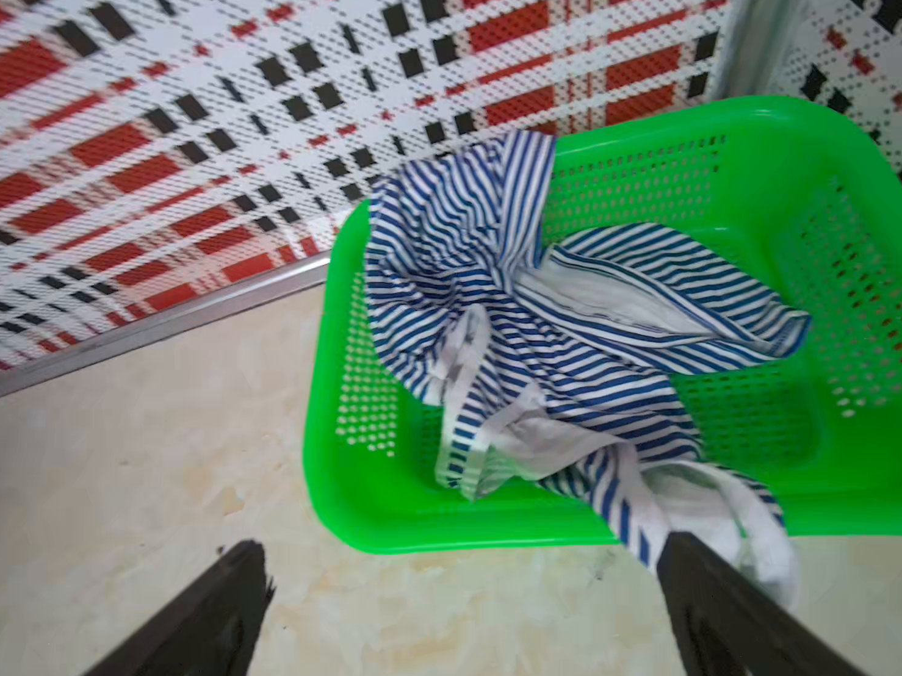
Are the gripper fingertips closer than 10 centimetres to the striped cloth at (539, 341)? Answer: no
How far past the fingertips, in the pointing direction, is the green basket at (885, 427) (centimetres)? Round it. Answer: 12 centimetres in the pointing direction.
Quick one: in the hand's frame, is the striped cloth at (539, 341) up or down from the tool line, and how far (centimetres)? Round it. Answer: The gripper should go 7 centimetres down.
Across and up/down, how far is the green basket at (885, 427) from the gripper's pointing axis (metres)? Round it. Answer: The gripper should go 0.24 metres right and 0.06 metres down.
